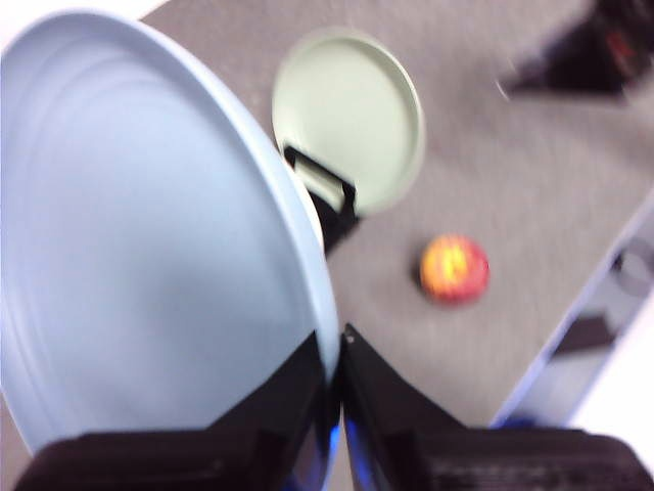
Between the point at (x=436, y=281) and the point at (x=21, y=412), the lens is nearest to the point at (x=21, y=412).
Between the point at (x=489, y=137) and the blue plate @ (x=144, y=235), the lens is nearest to the blue plate @ (x=144, y=235).
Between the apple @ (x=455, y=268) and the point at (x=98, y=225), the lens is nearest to the point at (x=98, y=225).
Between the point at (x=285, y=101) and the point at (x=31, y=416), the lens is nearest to the point at (x=31, y=416).
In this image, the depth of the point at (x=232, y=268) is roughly 14.8 cm.
